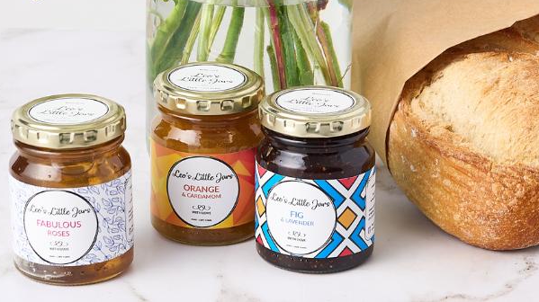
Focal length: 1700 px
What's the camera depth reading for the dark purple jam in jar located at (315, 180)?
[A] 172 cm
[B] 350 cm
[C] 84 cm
C
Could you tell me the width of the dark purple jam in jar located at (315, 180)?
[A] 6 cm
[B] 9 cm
A
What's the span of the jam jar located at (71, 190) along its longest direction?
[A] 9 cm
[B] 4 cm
A
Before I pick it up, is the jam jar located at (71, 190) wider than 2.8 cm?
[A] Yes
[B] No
A
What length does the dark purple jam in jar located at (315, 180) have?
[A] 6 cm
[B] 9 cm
B
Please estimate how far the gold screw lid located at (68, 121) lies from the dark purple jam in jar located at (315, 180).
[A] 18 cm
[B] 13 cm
B
